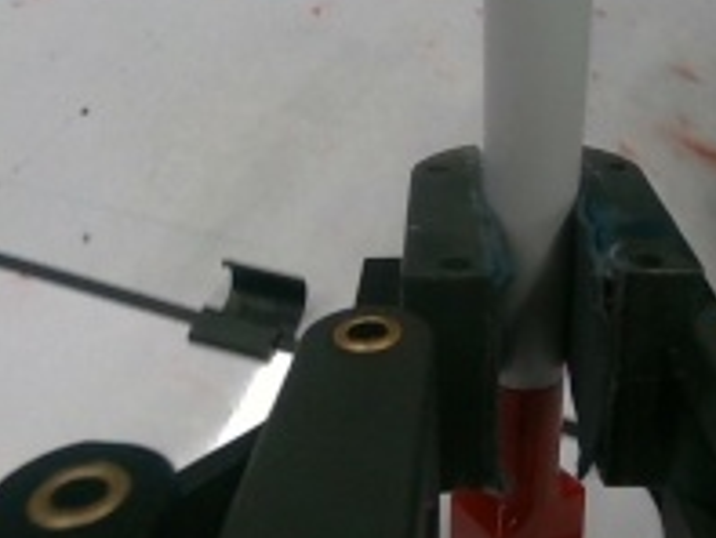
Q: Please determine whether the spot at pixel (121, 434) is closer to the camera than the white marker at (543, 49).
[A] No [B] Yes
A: A
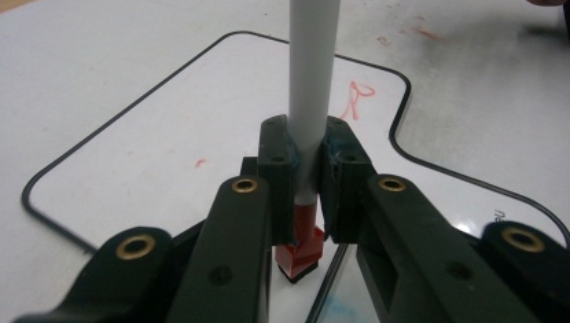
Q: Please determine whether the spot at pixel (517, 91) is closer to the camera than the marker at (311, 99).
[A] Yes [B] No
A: B
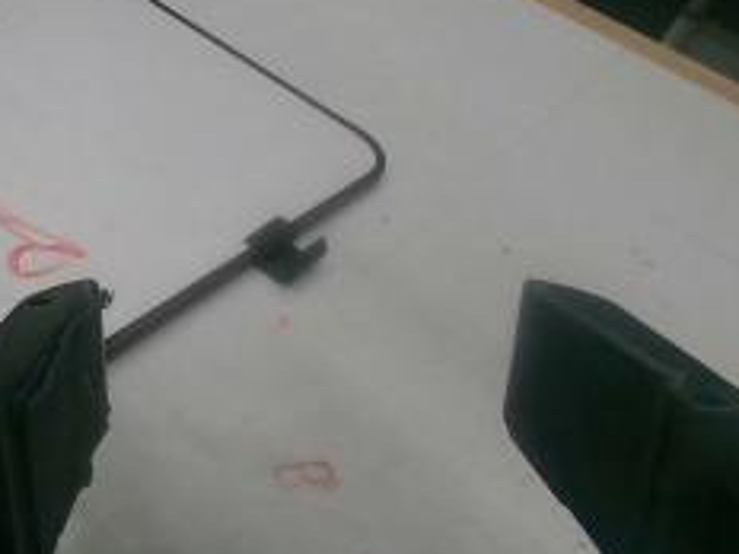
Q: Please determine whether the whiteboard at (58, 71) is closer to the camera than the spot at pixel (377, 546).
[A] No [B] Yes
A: A
